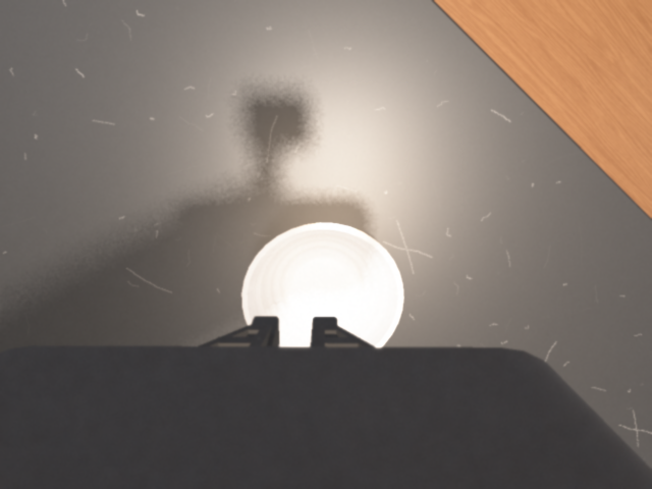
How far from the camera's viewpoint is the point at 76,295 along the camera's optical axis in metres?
0.232

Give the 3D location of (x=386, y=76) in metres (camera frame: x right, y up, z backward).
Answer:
(0.035, 0.097, -0.200)

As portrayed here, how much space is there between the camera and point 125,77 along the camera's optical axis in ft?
0.642

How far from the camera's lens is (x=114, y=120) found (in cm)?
20.2

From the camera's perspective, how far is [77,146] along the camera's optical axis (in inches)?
8.07

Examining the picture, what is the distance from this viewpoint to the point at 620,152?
3.535ft

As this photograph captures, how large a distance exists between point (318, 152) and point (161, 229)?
11.1cm

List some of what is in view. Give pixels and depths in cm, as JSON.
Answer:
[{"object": "bowl", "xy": [324, 283], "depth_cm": 23.1}]

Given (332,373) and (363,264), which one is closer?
(332,373)

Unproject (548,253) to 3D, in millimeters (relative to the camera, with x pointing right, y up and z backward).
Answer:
(151, -6, -235)

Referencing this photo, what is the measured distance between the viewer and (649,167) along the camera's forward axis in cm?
109.4

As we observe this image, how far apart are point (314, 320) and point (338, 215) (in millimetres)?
117

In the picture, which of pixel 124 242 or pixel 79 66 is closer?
pixel 79 66

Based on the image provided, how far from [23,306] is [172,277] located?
10.2 centimetres

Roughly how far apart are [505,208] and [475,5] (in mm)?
1004

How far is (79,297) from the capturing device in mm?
232

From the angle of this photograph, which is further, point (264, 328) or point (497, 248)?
point (497, 248)

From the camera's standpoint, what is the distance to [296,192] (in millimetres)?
217
